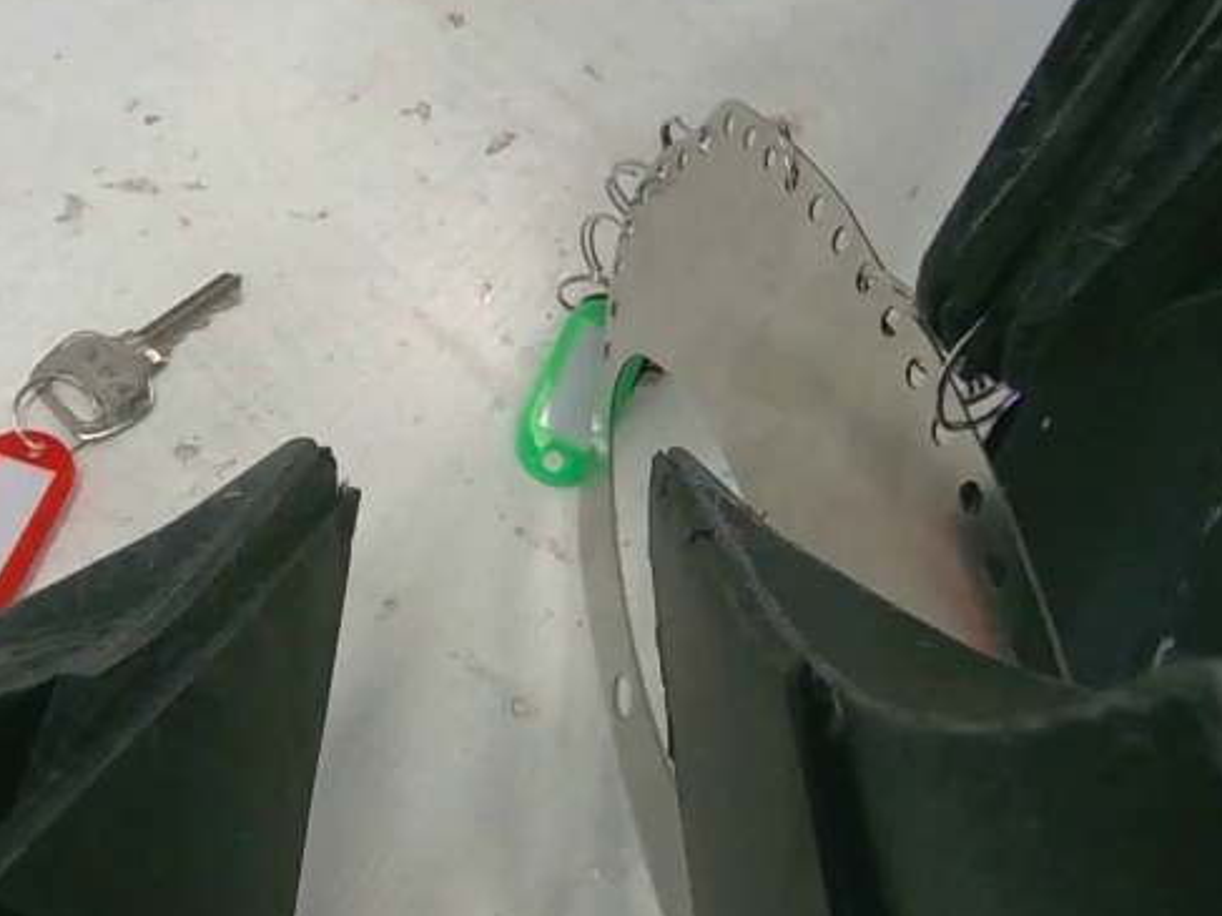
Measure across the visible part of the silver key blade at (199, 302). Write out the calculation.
Physical size ≈ 2.8 cm
Edges: (143, 351), (232, 274)
Size in pixels = sqrt((232 - 143)^2 + (351 - 274)^2) = 118 px
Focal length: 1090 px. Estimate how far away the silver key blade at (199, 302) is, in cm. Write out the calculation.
Distance = focal length * physical size / size in pixels = 1090 * 2.8 / 118 = 25.9 cm
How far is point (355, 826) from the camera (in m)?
0.217
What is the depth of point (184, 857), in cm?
8.5
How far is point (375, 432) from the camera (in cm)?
25.6
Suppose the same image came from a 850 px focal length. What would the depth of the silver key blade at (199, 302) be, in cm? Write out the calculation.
Distance = focal length * physical size / size in pixels = 850 * 2.8 / 118 = 20.2 cm
